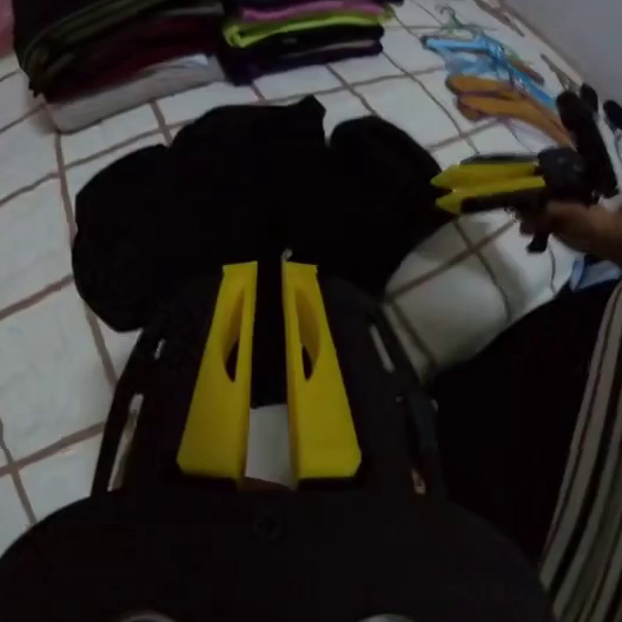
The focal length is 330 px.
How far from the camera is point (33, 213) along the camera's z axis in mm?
356

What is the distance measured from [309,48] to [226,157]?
31.8 cm

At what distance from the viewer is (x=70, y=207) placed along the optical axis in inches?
14.71

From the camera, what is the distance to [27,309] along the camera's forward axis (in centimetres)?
32.6

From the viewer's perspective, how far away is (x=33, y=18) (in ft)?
0.751

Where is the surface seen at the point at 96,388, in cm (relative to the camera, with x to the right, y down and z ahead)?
(-24.6, 9.8, 32.9)

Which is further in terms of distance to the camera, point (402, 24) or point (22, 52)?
point (402, 24)

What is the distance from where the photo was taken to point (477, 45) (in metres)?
0.695

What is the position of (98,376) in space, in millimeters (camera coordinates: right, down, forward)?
(-246, 84, 334)

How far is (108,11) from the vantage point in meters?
0.253

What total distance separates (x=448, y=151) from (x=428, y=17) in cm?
63.1

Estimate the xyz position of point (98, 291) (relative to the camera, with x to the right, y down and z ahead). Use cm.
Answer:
(-24.8, -1.8, 33.5)

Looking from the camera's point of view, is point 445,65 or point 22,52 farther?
point 445,65

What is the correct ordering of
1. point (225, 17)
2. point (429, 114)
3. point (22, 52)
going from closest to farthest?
point (22, 52)
point (225, 17)
point (429, 114)

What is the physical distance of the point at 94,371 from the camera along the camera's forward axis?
0.334 m

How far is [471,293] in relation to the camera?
0.479 meters

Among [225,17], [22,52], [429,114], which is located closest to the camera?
[22,52]

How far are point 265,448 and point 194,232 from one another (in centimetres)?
26.7

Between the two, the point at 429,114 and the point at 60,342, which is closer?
the point at 60,342

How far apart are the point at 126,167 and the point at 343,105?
1.300 feet

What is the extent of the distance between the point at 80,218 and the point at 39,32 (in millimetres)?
272

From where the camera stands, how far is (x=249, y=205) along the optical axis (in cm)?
39.8

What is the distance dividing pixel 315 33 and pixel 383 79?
0.611ft
